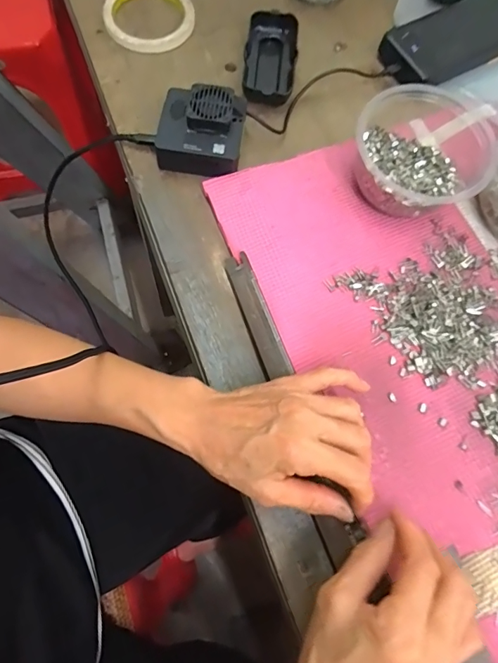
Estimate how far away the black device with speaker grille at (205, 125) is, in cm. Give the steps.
Edge pixels: (200, 83), (200, 176)
Real size: about 8.7 cm
Apparent size = 176 - 83 = 93 px
Focal length: about 430 px
Distance from the camera = focal length * real size / apparent size = 430 * 8.7 / 93 = 40.2 cm
